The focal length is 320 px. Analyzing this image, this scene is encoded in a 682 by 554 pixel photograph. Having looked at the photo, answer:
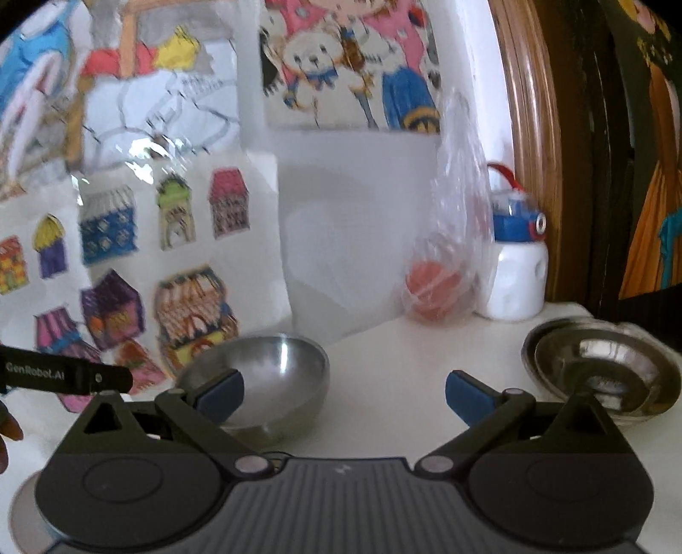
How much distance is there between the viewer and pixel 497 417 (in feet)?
0.234

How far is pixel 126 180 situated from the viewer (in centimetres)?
21.1

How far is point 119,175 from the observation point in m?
0.206

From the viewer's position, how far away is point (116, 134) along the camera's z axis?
19.2cm

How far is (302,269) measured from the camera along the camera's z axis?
33.2 centimetres

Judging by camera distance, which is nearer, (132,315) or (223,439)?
(223,439)

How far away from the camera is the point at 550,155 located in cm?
33.8

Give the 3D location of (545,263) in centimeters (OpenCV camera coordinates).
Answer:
(24.8, -4.0, 33.3)

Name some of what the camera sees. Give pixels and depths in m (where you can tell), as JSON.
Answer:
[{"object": "steel bowl", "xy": [273, 362]}, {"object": "clear bag", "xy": [448, 264]}, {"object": "white bottle", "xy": [514, 277], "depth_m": 0.332}, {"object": "white counter", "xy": [383, 383], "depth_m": 0.285}]

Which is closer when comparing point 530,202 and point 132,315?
point 132,315

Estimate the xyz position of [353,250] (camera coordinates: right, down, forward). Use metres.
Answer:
(0.009, -0.052, 0.359)

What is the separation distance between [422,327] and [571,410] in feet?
1.029

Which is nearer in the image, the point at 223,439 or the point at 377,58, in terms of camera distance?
the point at 223,439

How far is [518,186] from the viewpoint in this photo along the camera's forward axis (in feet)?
1.230

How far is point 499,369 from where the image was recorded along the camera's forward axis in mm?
277

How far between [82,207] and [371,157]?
0.308 metres

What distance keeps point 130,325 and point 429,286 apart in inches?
12.63

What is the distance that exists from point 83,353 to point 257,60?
1.088 feet
